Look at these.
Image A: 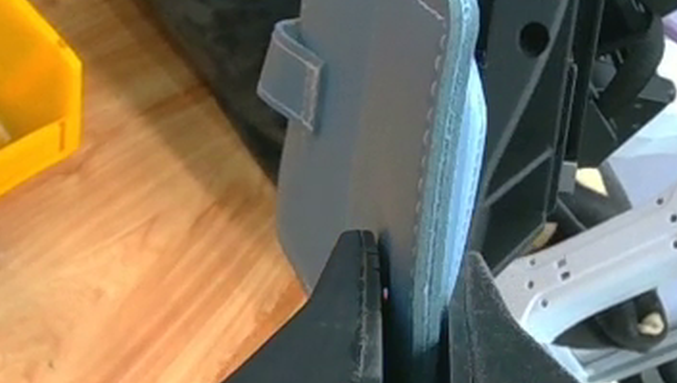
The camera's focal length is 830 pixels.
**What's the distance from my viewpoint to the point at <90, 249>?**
58.2cm

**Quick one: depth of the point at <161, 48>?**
72.5cm

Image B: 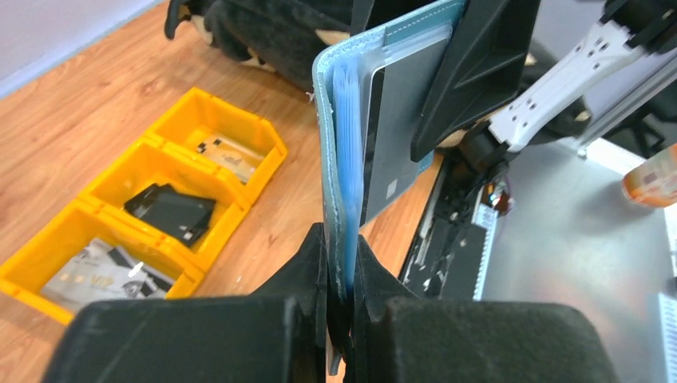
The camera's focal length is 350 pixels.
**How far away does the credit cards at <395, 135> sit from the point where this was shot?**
15.9cm

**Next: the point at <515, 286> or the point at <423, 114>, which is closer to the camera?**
the point at <423, 114>

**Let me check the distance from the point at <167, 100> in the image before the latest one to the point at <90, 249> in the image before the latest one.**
16.8cm

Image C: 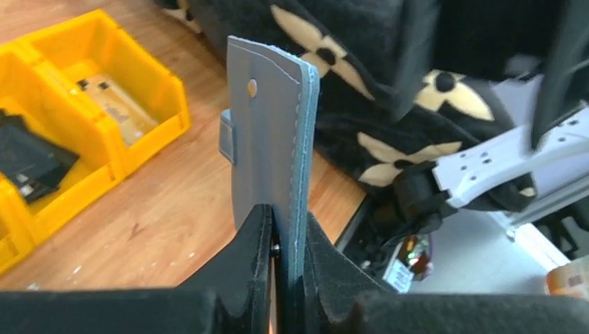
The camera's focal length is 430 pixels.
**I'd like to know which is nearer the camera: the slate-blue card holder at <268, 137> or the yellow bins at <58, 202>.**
the slate-blue card holder

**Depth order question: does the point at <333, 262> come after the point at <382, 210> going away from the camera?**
no

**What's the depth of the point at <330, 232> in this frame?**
64.3cm

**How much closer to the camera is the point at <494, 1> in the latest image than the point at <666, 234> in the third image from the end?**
34.5cm

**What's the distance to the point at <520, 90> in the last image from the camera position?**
78.8cm

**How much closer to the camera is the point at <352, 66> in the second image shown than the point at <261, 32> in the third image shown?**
44.3cm

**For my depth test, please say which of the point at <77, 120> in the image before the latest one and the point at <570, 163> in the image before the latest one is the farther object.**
the point at <570, 163> in the image before the latest one

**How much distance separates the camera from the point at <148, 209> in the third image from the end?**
63.5cm

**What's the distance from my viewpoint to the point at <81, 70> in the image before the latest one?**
61.8cm

